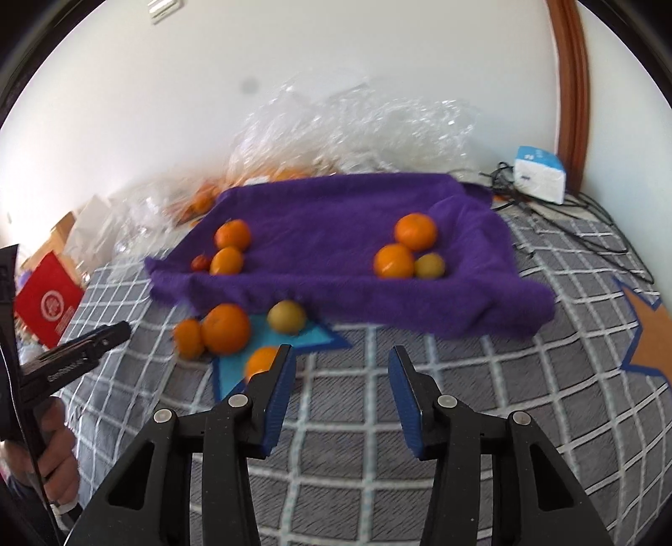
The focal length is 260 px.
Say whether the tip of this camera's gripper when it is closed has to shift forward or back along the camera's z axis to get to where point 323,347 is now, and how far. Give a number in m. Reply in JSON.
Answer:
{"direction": "forward", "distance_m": 0.057}

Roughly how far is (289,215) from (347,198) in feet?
0.267

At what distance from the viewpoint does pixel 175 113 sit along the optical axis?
0.379 meters

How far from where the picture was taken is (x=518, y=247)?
21.9cm

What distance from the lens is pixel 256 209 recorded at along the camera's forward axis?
13.93 inches

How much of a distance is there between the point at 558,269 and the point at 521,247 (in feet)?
0.155

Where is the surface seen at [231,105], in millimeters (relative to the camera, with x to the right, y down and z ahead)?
(-214, -354, 382)

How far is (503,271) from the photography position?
0.165m

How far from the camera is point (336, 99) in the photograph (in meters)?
0.361

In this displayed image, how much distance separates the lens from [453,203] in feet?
0.799

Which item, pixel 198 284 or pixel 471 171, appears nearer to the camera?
pixel 198 284

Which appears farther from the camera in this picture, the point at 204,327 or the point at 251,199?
the point at 251,199

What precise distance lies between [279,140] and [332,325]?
36.0 centimetres

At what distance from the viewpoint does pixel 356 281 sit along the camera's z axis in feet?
0.583

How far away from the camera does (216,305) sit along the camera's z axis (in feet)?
0.690

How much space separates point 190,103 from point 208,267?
0.411m

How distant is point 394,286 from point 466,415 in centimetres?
11.2

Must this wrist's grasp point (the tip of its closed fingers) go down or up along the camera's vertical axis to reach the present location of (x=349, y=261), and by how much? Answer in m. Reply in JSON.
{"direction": "up", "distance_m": 0.060}

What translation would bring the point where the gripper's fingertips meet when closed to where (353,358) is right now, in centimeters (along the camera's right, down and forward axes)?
(0.7, 1.4, 4.7)

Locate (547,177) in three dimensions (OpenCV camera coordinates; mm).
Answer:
(310, -163, 271)

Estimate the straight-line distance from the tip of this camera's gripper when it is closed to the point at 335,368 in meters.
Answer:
0.047

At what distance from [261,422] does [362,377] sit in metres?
0.104

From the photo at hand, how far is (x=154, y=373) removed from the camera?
7.10 inches

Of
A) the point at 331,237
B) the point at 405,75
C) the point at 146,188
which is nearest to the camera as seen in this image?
the point at 331,237

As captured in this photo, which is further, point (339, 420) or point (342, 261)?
point (342, 261)

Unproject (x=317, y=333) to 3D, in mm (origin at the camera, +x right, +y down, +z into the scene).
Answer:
(-18, 36, 196)

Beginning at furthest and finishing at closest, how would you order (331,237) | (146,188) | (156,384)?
(146,188)
(331,237)
(156,384)
